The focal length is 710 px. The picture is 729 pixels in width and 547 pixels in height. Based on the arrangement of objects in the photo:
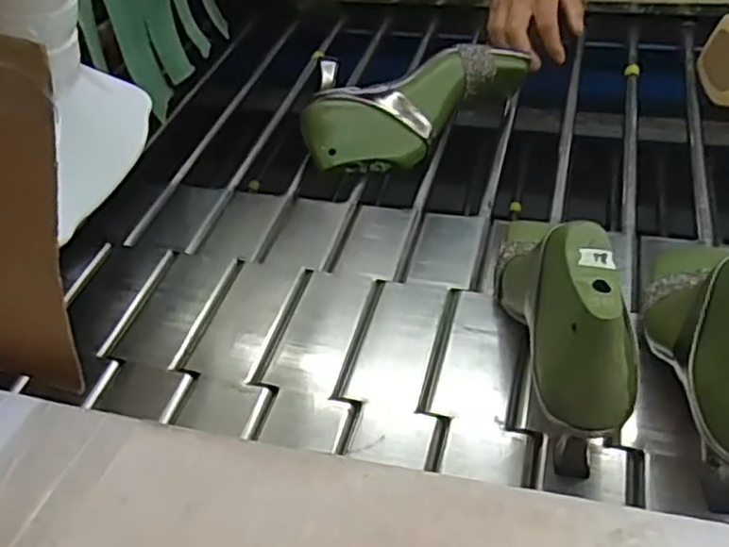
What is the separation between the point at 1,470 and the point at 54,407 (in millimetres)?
47

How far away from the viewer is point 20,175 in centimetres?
40.6

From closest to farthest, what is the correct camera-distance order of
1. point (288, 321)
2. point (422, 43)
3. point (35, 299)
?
point (35, 299) → point (288, 321) → point (422, 43)

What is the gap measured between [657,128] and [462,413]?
2.436 ft

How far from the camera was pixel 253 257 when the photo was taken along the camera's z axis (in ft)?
2.082

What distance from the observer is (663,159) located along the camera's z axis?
3.315 feet

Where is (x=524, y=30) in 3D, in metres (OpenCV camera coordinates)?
(0.183, -0.278, 0.814)

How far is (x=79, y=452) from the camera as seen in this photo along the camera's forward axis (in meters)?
0.434

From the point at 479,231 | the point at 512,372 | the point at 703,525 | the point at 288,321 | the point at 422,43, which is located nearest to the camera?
the point at 703,525

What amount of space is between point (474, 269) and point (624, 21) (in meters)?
0.496

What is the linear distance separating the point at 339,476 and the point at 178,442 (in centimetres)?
10.3

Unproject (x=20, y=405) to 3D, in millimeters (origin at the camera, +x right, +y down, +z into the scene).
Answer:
(-224, 86, 463)

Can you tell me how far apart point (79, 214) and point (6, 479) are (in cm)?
16.9

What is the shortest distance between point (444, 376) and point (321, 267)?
16.0cm

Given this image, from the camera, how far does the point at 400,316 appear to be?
1.884ft

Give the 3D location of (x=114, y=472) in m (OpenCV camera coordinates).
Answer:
(-0.148, 0.118, 0.421)

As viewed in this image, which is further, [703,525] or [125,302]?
[125,302]

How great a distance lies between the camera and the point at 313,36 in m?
0.958

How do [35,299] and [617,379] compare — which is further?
[35,299]

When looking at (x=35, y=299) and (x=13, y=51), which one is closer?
(x=13, y=51)

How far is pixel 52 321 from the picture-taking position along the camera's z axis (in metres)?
0.453

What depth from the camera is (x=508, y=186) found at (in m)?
1.020

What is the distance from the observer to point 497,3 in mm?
838
